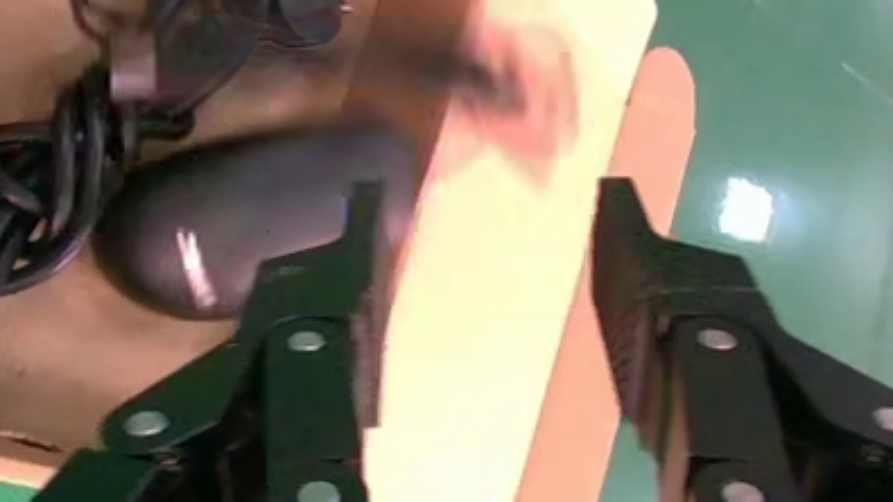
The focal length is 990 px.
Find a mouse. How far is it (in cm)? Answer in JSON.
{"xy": [243, 220], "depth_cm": 32.2}
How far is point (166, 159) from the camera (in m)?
0.321
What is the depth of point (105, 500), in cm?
9.4
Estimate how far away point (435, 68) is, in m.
0.368
